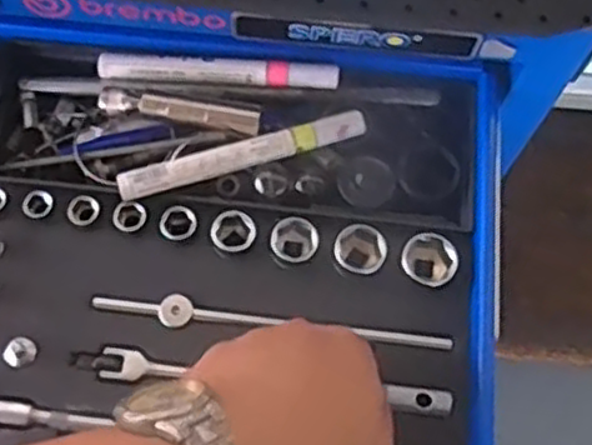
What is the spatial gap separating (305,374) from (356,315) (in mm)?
100

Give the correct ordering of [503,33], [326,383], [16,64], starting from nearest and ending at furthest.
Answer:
[326,383] < [503,33] < [16,64]

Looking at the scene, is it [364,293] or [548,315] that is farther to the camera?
[548,315]

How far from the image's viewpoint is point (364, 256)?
1.538 feet

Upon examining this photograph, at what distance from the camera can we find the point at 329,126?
470mm

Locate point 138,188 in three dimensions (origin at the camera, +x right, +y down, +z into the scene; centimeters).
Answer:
(-8.8, -1.9, 45.2)

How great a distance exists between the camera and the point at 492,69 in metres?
0.487

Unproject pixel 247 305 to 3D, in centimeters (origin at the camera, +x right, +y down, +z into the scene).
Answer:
(-2.7, 4.6, 45.7)

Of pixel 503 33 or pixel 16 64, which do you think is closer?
pixel 503 33

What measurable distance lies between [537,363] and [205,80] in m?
0.935

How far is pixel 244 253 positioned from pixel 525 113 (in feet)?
0.607

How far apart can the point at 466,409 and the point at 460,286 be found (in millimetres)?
64

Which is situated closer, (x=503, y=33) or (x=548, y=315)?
(x=503, y=33)

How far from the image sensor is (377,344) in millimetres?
451

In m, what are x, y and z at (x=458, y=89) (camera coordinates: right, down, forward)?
(0.095, -0.078, 0.492)

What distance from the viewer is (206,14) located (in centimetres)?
44.3

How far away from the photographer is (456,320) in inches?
17.83

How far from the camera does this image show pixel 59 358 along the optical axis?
1.445 ft

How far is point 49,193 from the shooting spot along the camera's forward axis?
1.505 ft

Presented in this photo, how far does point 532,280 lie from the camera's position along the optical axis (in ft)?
4.540

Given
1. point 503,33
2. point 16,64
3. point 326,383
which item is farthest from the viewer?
point 16,64

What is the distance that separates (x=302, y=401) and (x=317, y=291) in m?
0.106

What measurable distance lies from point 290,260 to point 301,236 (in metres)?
0.015
